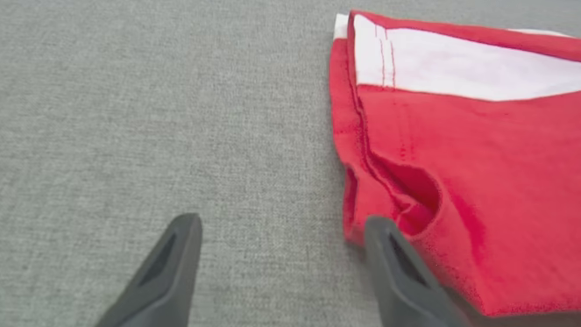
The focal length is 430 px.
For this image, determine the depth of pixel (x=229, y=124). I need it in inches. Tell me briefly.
In this image, the depth of pixel (x=229, y=124) is roughly 6.9 inches.
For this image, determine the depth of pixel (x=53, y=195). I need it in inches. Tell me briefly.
In this image, the depth of pixel (x=53, y=195) is roughly 5.6 inches.
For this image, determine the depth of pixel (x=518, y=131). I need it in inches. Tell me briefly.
In this image, the depth of pixel (x=518, y=131) is roughly 6.7 inches.
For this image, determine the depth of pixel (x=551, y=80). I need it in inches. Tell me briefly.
In this image, the depth of pixel (x=551, y=80) is roughly 8.0 inches.
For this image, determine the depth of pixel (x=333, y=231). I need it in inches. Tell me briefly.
In this image, the depth of pixel (x=333, y=231) is roughly 5.6 inches.
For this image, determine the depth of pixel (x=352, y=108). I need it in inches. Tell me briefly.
In this image, the depth of pixel (x=352, y=108) is roughly 7.1 inches.
